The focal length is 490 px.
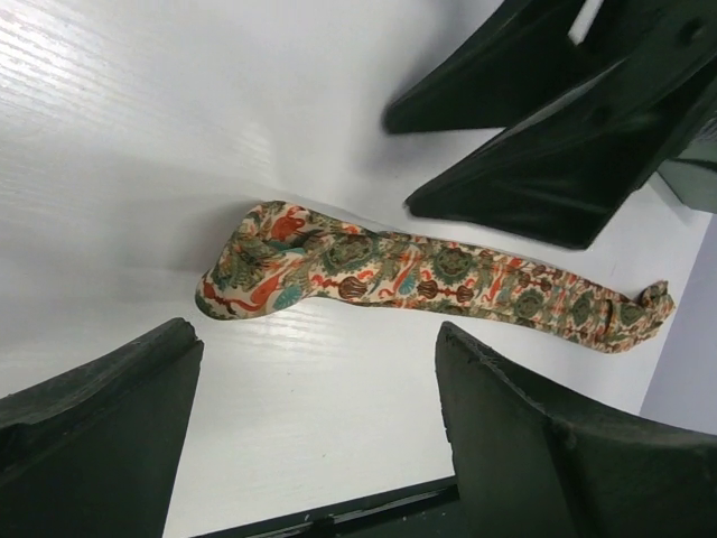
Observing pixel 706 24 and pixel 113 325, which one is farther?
pixel 113 325

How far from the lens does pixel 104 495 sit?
86 millimetres

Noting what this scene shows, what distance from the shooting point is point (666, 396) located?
756 mm

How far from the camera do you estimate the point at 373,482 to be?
333mm

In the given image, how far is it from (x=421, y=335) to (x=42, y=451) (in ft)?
0.899

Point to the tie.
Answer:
(275,263)

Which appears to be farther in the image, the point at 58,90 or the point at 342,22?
the point at 342,22

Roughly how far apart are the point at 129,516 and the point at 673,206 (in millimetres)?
674

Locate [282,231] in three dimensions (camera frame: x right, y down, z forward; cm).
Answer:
(-3.1, -1.5, 19.5)

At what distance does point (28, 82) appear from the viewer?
5.84 inches

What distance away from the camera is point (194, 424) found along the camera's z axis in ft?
0.731

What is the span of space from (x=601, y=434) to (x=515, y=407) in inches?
0.71

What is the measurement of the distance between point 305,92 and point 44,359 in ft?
0.501

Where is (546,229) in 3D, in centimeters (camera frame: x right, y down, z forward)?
(8.4, -1.8, 22.4)

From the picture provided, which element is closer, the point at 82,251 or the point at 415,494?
the point at 82,251

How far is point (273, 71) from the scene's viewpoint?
0.206 meters

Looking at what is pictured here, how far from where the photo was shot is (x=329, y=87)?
0.227 metres

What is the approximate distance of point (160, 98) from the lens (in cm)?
17.7
